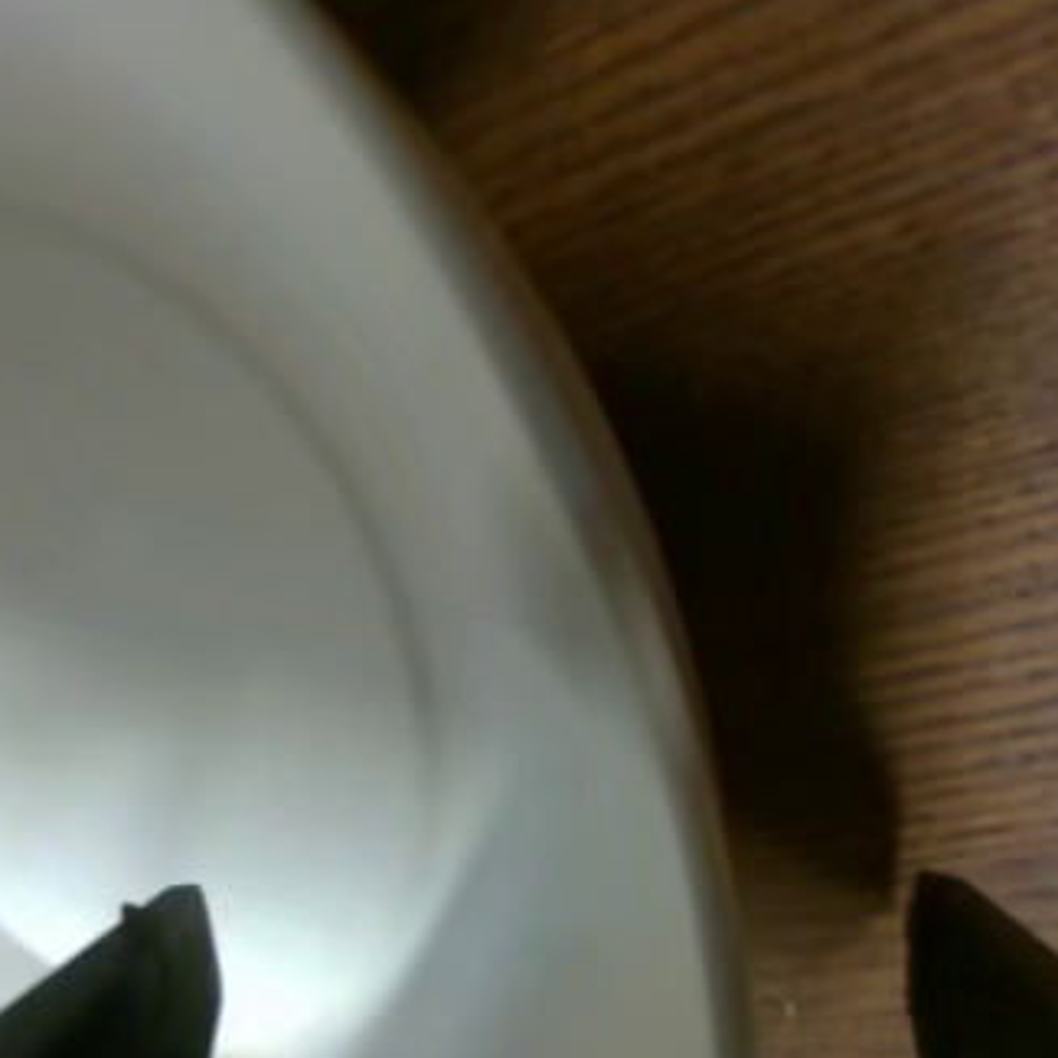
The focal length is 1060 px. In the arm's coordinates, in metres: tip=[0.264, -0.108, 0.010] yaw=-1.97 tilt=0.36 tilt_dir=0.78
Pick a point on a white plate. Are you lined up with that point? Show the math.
White plate: pixel (76, 579)
Spot straight below the gripper: (594, 837)
Gap right in the image ≈ -0.070 m
Gap up in the image ≈ 0.019 m
Image right, in the arm's axes = (cos(yaw), sin(yaw)) = (cos(-1.97), sin(-1.97)) = (-0.389, -0.921)
Image up, in the arm's axes = (-sin(yaw), cos(yaw)) = (0.921, -0.389)
Move = gap right × image right + gap up × image up = -0.070 × (-0.389, -0.921) + 0.019 × (0.921, -0.389) = (0.045, 0.057) m
New position = tip + move = (0.264, -0.108) + (0.045, 0.057) = (0.309, -0.051) m
Distance to move = √(0.045² + 0.057²) = 0.073 m
Lined up (within 0.02 m)? 0.073 ≥ 0.02, so no
